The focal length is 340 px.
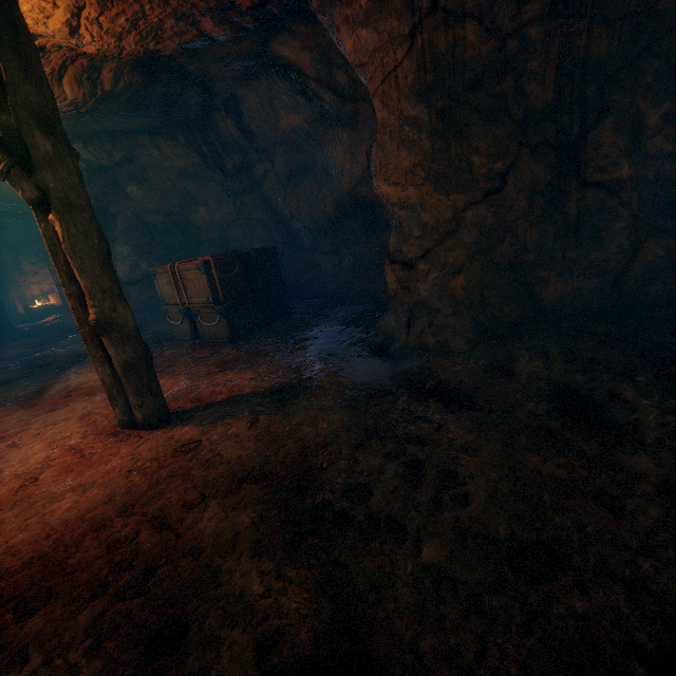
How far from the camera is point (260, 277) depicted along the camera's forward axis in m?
7.66

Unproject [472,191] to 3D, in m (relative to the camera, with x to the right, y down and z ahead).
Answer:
(1.83, -1.99, 4.59)

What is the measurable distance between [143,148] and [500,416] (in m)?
10.8

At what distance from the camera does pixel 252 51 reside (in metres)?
6.18

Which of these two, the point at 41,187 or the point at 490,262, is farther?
the point at 490,262

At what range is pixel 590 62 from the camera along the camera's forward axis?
477cm

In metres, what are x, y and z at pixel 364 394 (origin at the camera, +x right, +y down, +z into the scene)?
(0.31, 0.65, 3.90)

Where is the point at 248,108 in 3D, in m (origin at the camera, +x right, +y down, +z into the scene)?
(-2.11, -5.42, 7.98)

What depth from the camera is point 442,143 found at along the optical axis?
4.42m

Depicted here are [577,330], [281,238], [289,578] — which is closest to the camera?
[289,578]

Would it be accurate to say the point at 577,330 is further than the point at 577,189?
No

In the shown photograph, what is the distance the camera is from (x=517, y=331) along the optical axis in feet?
14.0

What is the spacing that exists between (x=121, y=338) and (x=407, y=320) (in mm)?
3678

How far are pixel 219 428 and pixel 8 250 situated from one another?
866 inches

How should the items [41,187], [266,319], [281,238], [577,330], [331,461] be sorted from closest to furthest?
[331,461], [41,187], [577,330], [266,319], [281,238]

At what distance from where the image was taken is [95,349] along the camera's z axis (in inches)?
148

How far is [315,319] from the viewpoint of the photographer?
25.1 ft

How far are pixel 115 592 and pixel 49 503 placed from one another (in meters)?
1.48

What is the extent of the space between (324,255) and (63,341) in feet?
26.7

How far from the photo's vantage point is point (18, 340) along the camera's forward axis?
11.8m

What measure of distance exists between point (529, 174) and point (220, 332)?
5.97 m

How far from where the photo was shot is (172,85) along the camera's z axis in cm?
692

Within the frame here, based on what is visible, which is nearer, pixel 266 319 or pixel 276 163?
pixel 266 319
